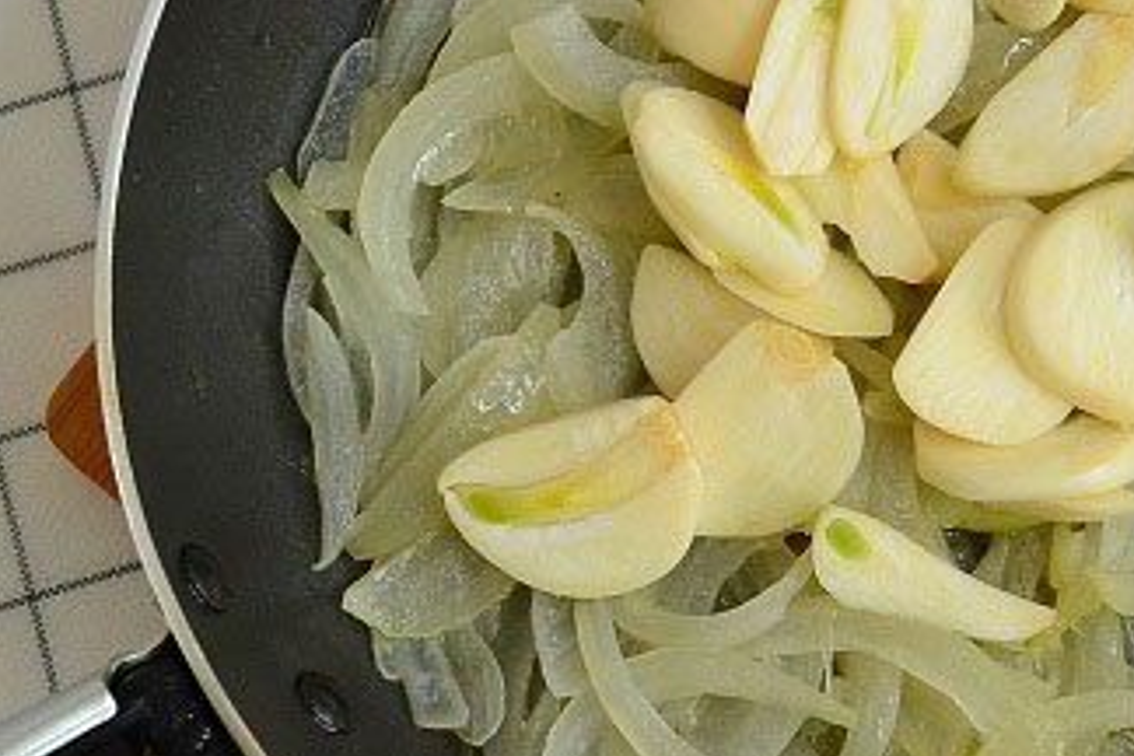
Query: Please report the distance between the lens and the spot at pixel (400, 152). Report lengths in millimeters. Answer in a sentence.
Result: The range from the camera to the spot at pixel (400, 152) is 491 millimeters.
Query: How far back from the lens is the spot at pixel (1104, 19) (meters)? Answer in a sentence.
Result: From the lens, the spot at pixel (1104, 19) is about 0.484 meters away.
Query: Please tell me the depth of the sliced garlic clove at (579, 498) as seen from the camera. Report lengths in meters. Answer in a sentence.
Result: Seen from the camera, the sliced garlic clove at (579, 498) lies at a depth of 0.469 meters.
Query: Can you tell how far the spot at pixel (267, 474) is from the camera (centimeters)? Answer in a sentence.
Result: The camera sees the spot at pixel (267, 474) at a depth of 49.3 centimeters.
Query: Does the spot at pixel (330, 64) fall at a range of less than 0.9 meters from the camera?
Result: yes
